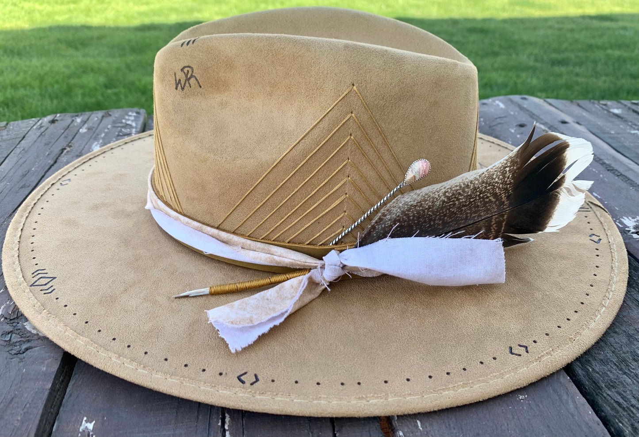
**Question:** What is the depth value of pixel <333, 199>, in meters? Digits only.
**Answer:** 0.390

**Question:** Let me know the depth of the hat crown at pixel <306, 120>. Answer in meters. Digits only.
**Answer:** 0.374

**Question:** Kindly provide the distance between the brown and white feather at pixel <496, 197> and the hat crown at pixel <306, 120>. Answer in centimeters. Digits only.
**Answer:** 12.2

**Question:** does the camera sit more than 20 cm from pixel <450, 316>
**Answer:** Yep

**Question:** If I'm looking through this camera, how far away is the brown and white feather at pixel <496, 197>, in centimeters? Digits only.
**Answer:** 38.7

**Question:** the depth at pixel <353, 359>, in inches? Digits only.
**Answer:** 14.1

